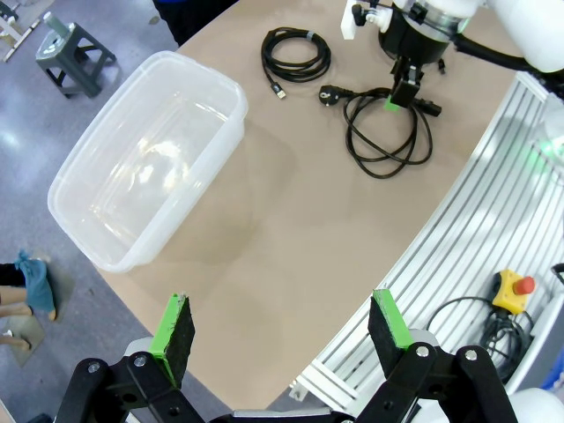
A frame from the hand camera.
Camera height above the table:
0.501 m
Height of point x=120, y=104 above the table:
0.090 m
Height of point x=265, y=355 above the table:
0.000 m
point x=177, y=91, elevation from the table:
0.023 m
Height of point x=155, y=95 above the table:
0.039 m
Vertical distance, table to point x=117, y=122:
0.068 m
